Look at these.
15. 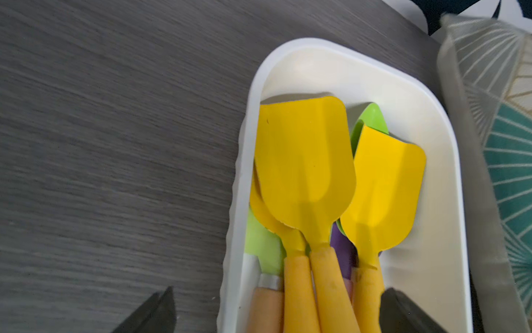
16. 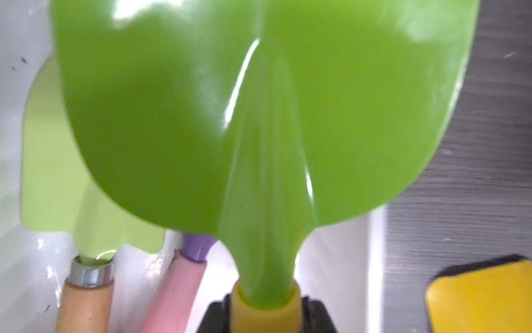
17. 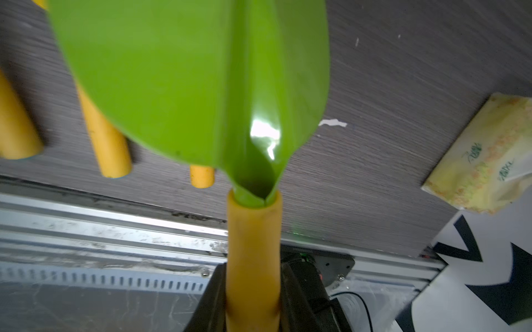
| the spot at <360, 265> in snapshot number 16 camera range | 123 mm |
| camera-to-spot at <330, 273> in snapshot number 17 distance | 293 mm |
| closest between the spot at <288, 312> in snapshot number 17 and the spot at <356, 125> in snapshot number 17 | the spot at <288, 312> in snapshot number 17 |
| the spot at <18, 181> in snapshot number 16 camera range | 153 mm |
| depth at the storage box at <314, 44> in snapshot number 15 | 155 mm |
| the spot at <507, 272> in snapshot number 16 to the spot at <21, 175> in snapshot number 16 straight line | 265 mm |
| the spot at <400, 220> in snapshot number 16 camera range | 186 mm |
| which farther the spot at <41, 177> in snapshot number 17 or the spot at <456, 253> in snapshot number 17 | the spot at <456, 253> in snapshot number 17 |
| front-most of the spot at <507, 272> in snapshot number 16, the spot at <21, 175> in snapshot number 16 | the spot at <21, 175> in snapshot number 16 |
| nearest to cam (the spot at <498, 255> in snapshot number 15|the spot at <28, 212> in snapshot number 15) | the spot at <28, 212> in snapshot number 15 |
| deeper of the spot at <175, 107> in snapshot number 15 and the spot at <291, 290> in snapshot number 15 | the spot at <175, 107> in snapshot number 15 |
